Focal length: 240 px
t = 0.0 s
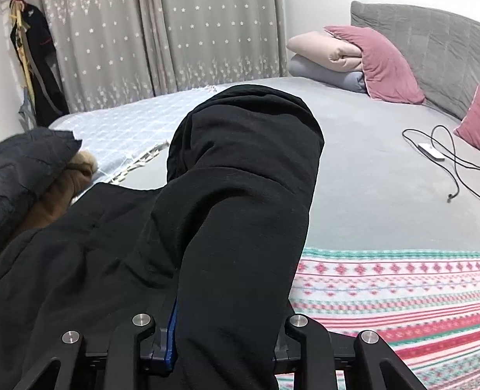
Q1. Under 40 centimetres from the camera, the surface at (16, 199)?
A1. Yes.

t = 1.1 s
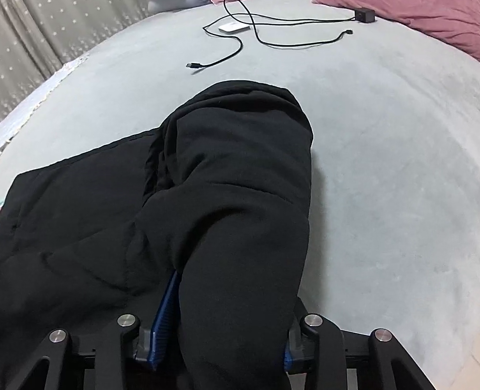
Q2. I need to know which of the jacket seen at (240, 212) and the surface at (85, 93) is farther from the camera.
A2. The surface at (85, 93).

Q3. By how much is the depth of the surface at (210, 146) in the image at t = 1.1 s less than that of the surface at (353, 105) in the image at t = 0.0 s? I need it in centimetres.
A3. 75.7 centimetres.

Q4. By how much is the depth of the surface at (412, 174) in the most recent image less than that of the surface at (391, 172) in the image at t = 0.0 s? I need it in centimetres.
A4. 27.8 centimetres.

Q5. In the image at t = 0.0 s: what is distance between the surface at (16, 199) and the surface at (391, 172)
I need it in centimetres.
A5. Approx. 69.0 centimetres.

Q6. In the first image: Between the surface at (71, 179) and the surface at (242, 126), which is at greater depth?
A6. The surface at (71, 179).

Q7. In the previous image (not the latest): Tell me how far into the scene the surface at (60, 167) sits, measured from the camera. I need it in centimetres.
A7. Approx. 34.4 centimetres.

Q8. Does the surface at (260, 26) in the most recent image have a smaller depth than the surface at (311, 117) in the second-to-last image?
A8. No.

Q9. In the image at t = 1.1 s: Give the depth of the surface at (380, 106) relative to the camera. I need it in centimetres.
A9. Approx. 22.8 centimetres.

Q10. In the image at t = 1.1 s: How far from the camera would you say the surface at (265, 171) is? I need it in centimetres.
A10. Approx. 10.9 centimetres.

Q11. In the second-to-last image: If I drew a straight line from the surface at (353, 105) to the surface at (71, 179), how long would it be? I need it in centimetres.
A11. Approx. 99.6 centimetres.

